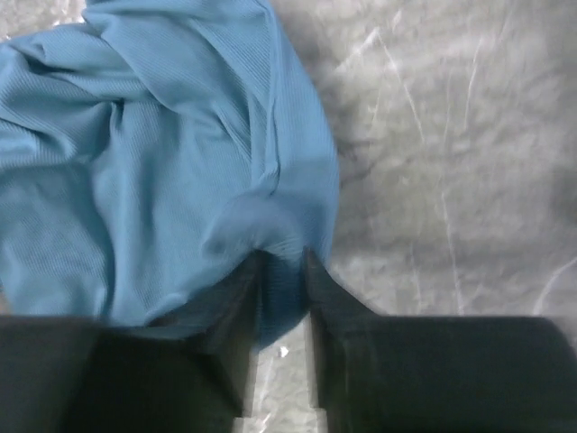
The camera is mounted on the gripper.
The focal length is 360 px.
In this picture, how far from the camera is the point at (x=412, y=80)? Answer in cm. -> roughly 20.1 centimetres
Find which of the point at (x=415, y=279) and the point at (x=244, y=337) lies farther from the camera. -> the point at (x=415, y=279)
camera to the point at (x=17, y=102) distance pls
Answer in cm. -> roughly 18.7 centimetres
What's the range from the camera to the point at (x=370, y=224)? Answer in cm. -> roughly 21.5 centimetres
